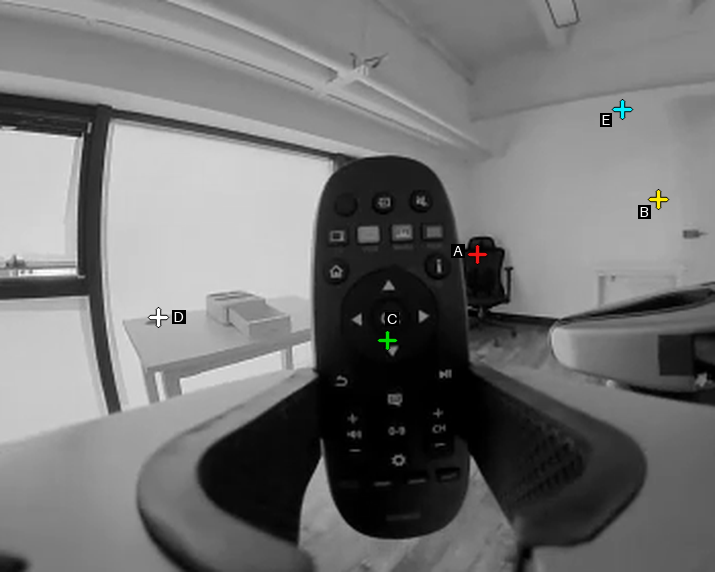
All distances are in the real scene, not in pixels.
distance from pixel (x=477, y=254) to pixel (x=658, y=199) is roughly one hundred ninety-seven centimetres
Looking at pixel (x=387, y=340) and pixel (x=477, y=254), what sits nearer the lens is pixel (x=387, y=340).
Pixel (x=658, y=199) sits two hundred seven centimetres from the camera.
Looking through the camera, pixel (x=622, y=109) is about two hundred ten centimetres away.
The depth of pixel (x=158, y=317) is one hundred twenty-nine centimetres.
